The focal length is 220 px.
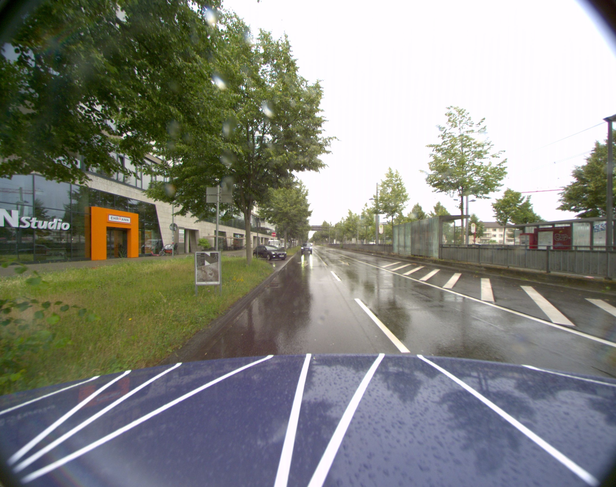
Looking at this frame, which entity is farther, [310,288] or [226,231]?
[226,231]

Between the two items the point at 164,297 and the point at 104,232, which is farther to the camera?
the point at 104,232

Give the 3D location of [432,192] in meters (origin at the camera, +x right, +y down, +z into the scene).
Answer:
(7.34, -3.16, 12.87)

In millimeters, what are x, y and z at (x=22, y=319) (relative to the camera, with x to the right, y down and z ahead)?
(-2925, 749, 2206)

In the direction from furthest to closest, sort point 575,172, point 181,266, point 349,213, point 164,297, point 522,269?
point 349,213, point 575,172, point 181,266, point 522,269, point 164,297

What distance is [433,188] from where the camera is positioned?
11627 millimetres

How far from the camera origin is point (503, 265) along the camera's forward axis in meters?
8.88

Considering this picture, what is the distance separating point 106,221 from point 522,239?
118ft

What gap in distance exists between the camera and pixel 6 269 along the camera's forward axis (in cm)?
1099

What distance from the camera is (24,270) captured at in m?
10.8

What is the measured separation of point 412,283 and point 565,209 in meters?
30.1

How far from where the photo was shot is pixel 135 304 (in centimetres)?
476

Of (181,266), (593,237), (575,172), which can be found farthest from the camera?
(575,172)

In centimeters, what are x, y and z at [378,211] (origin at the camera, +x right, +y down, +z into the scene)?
(712, -352, 2210)

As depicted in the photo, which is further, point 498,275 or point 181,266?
point 181,266

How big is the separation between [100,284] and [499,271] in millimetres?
14399

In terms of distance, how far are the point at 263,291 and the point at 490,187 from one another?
11.8 metres

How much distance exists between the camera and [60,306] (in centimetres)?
476

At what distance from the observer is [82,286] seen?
259 inches

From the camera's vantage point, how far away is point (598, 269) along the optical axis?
600cm

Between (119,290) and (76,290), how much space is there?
0.98 meters

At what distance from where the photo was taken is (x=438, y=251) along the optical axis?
43.4 feet

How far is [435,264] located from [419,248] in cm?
247
